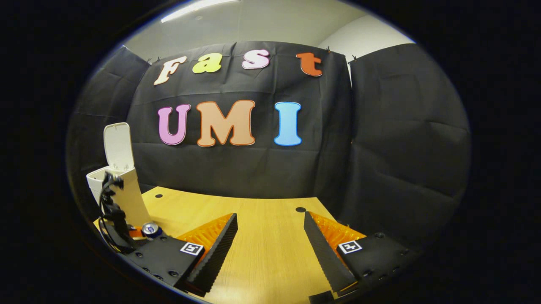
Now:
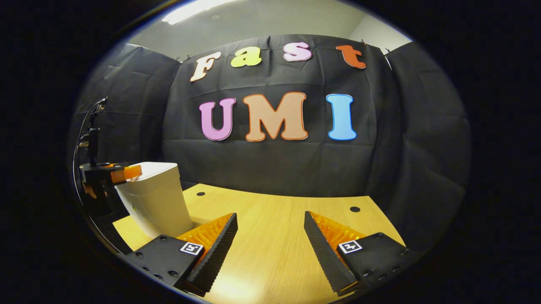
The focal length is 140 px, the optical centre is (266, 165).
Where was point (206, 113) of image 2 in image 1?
[163, 118]
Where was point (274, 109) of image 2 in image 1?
[225, 117]
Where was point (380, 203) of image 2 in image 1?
[327, 203]
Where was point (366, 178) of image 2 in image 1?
[312, 181]
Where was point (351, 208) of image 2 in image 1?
[296, 209]
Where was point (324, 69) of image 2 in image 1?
[277, 77]
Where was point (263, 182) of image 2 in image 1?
[214, 185]
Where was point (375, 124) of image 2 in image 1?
[322, 130]
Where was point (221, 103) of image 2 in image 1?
[177, 108]
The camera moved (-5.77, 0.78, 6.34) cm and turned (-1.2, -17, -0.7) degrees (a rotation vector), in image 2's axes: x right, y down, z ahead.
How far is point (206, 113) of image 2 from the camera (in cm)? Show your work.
Match in image 1: (163, 118)
Lens distortion: too large to triangulate
Depth by eye ≈ 82.7 cm
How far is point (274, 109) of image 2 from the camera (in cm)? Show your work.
Match in image 1: (225, 117)
Lens distortion: too large to triangulate
Depth by eye ≈ 72.6 cm
